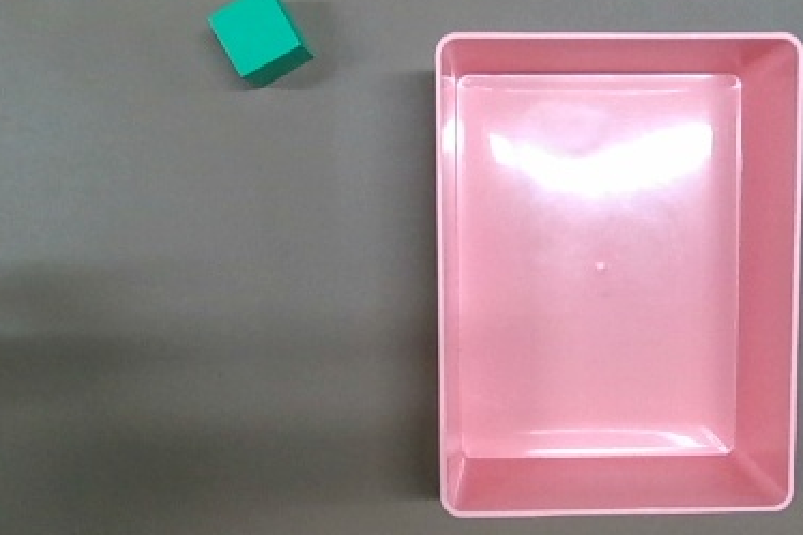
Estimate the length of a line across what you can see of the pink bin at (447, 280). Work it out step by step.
Actual size ≈ 33.1 cm
Edges: (620, 35), (620, 512)
Apparent size = 512 - 35 = 477 px
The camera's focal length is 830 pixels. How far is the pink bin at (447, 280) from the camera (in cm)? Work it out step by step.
Depth = focal length × actual size / apparent size = 830 × 33.1 / 477 = 57.6 cm
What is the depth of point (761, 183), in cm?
61.0
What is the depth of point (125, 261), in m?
0.643
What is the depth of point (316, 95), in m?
0.633
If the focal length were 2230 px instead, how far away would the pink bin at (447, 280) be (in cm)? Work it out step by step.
Depth = focal length × actual size / apparent size = 2230 × 33.1 / 477 = 154.7 cm
